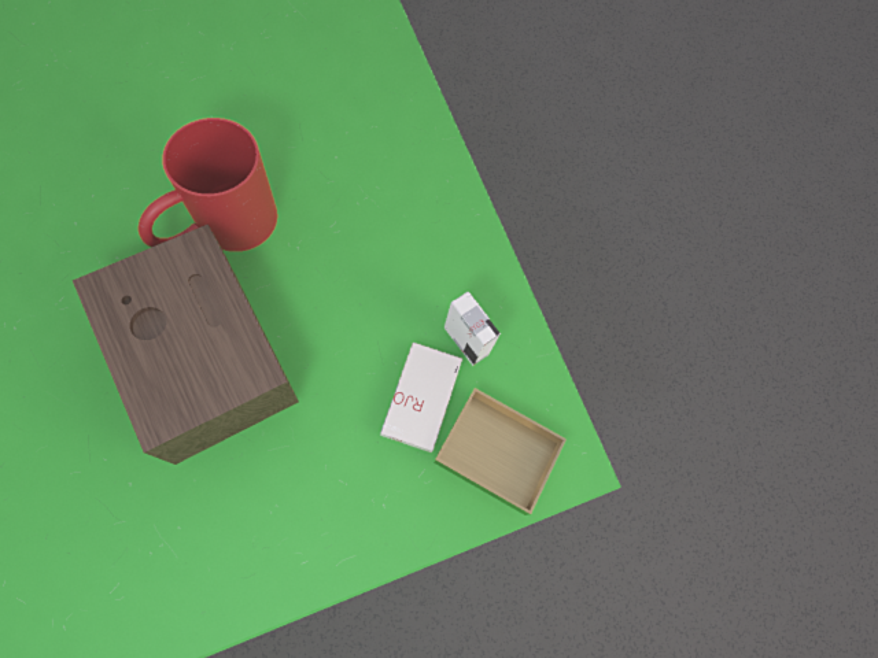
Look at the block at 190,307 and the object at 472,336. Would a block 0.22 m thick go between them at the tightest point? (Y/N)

N

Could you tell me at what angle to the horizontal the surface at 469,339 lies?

89 degrees

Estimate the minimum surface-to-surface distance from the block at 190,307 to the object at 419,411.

0.07 m

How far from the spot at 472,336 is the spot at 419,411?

0.07 m

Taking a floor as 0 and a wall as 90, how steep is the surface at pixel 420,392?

0 degrees

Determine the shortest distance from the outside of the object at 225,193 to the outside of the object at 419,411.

0.16 m

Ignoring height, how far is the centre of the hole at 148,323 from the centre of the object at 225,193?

0.13 m

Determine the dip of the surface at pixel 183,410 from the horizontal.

0 degrees

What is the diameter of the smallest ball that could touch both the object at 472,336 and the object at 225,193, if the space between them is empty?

0.18 m

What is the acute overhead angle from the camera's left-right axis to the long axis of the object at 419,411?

72 degrees

